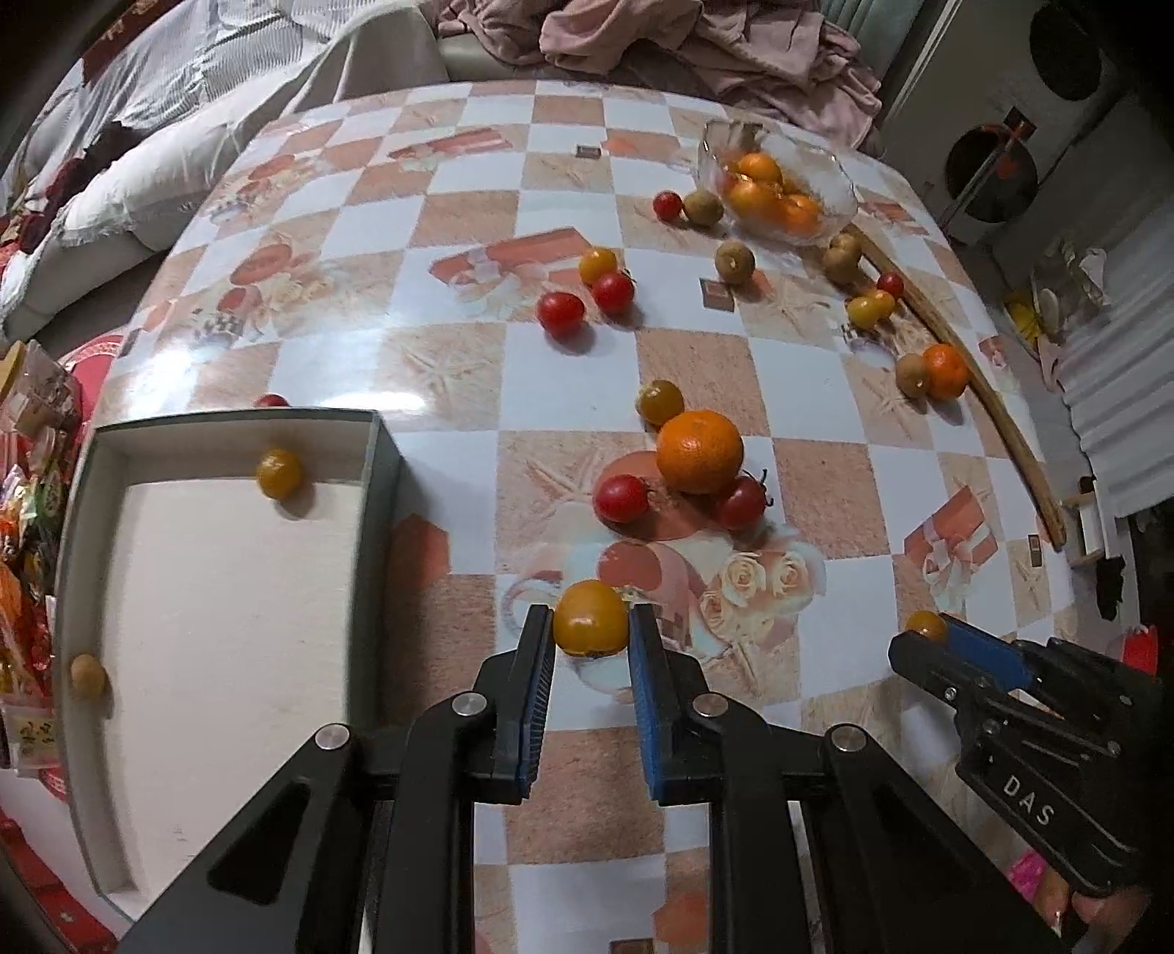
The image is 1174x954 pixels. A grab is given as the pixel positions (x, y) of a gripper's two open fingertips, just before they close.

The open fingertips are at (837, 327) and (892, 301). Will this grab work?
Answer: No

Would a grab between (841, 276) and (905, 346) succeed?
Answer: No

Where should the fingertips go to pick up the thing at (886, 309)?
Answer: [[848, 294], [889, 333]]

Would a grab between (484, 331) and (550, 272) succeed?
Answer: No

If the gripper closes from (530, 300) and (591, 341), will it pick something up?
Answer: Yes

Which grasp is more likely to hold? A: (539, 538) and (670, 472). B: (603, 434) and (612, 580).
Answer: B

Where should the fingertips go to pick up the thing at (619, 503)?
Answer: [[608, 463], [630, 545]]

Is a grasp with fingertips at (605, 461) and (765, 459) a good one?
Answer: Yes

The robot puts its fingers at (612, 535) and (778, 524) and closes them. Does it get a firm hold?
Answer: No

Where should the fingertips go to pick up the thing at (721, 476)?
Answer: [[653, 513], [746, 452]]

